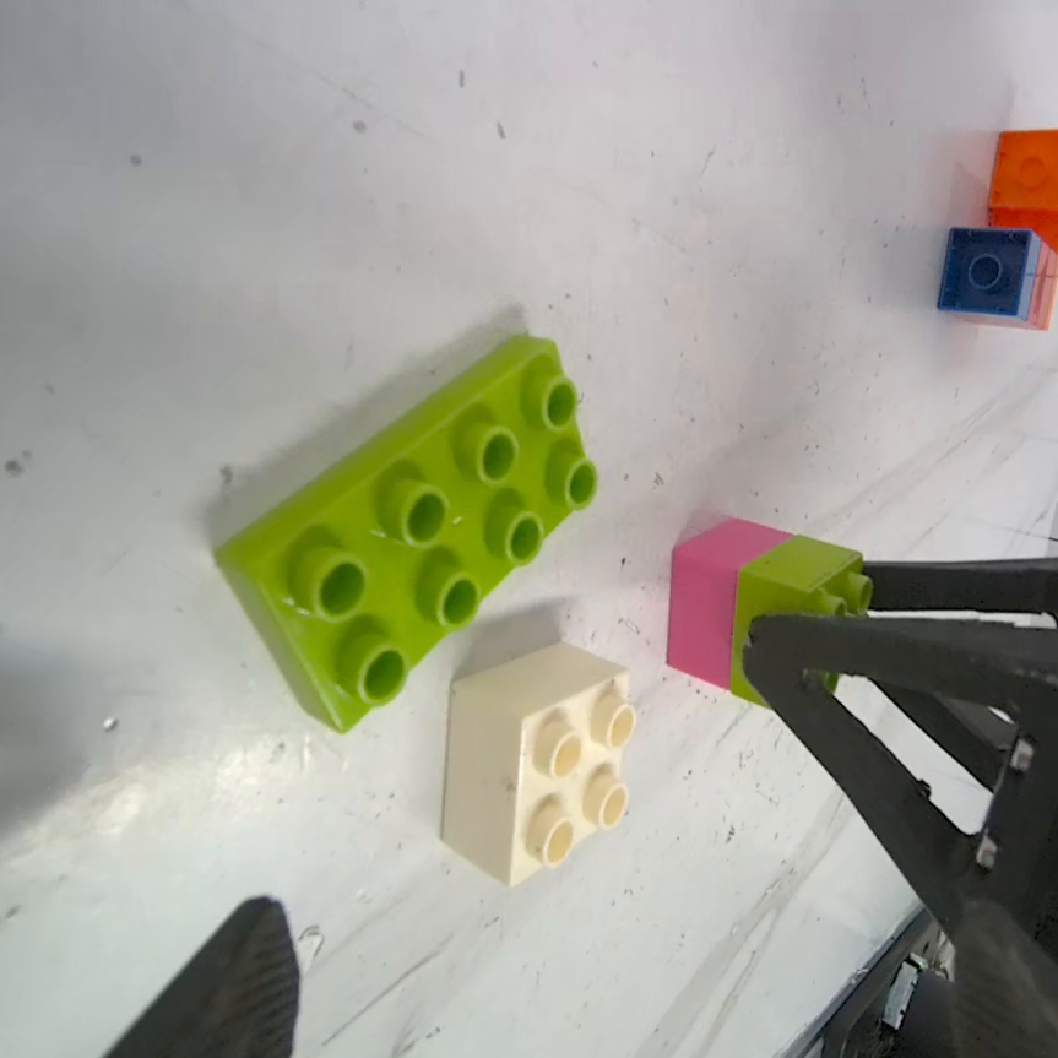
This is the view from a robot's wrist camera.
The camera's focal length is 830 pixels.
the lime green brick at (375, 559) length = 6.4 cm
width (the lime green brick at (375, 559)) = 3.0 cm
the lime green brick at (375, 559) distance from the pink brick at (710, 559) = 10.3 cm
camera proximity the lime green brick at (375, 559) vs the pink brick at (710, 559) = the lime green brick
